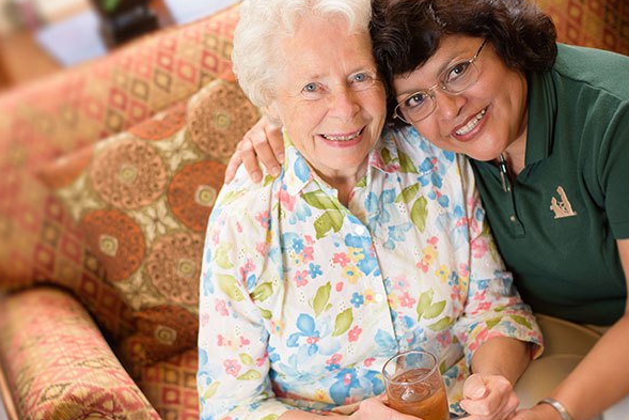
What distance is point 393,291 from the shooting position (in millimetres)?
1313

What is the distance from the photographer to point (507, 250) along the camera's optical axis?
137 centimetres

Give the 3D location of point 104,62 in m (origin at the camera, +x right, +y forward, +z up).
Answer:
(-0.48, 1.69, 0.34)

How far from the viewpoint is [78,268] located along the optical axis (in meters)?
1.65

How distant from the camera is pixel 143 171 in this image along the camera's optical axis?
1492 millimetres

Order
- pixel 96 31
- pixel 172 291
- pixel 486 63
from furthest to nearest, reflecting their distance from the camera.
1. pixel 96 31
2. pixel 172 291
3. pixel 486 63

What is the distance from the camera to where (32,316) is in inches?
60.3

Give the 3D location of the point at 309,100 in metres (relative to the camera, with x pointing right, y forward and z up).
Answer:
(-0.01, 1.21, 0.18)

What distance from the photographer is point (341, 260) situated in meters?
1.30

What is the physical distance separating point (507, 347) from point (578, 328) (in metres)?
0.21

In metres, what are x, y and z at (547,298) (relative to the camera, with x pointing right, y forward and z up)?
(0.43, 1.42, -0.16)

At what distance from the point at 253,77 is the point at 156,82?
48cm

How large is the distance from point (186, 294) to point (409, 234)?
493 mm

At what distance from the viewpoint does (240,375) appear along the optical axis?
1289 millimetres

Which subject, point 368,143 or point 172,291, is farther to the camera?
point 172,291

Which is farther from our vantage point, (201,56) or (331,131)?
(201,56)

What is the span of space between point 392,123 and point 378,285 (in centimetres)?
28

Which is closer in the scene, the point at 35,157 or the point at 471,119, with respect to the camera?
the point at 471,119

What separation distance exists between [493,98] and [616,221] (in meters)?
0.27

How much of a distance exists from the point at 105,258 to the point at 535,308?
0.86 m

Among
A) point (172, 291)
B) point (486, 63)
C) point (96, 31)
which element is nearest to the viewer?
point (486, 63)

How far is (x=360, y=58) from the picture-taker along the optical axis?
119cm

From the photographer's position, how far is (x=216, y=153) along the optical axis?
150 centimetres
